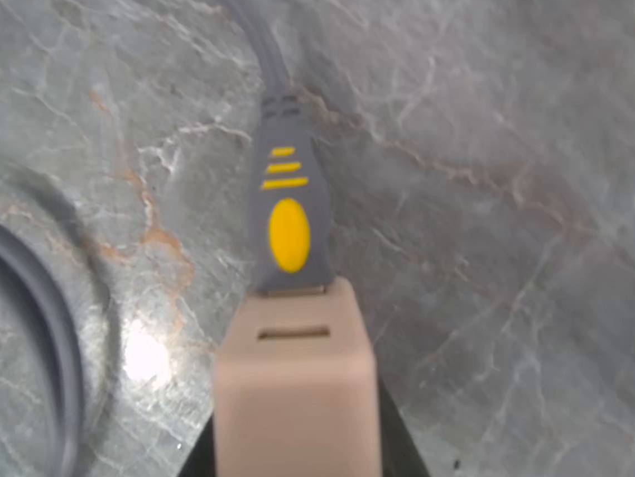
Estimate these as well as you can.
[request] I want to know the distance between the gripper fingertips and the beige charger block @ [296, 421]. Give it in cm. A rough figure will do.
[reply] About 5 centimetres.
